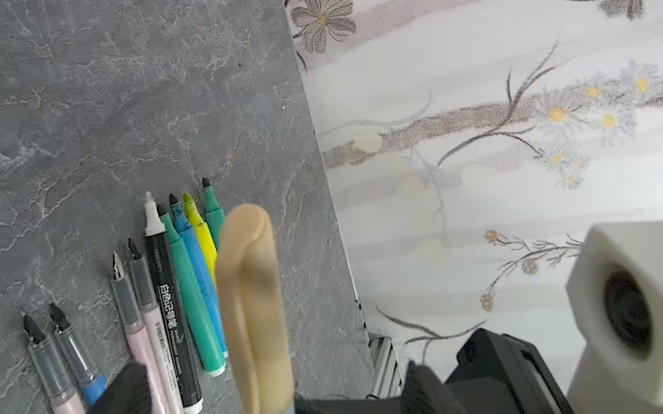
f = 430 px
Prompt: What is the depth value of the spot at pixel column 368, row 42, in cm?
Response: Close to 66.0cm.

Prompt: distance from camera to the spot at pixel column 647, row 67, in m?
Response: Around 0.584m.

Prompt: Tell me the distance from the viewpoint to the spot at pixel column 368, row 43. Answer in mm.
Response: The spot at pixel column 368, row 43 sits about 661mm away.

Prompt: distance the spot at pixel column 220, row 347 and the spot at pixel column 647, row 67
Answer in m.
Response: I'd say 0.611m.

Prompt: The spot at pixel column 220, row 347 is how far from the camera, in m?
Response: That's 0.323m.

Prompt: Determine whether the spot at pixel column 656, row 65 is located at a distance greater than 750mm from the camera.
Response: no

